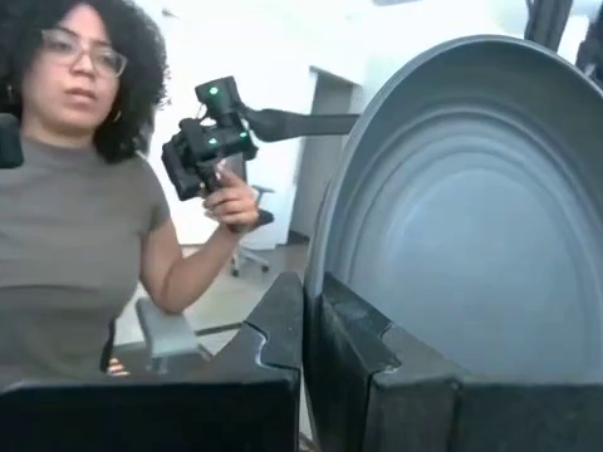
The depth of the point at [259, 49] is 143.0 inches.
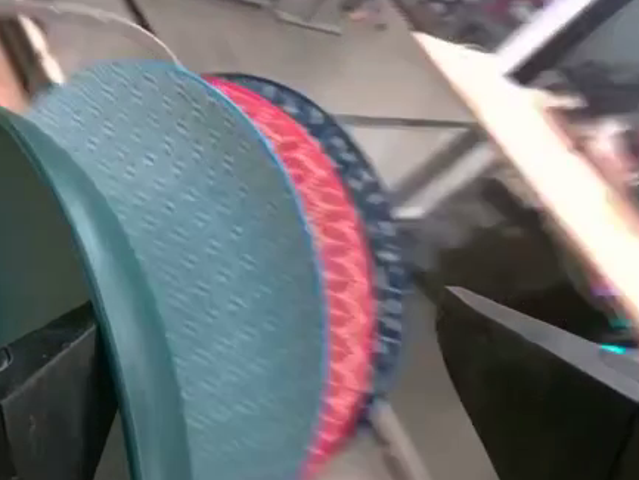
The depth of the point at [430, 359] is 76.0 inches.
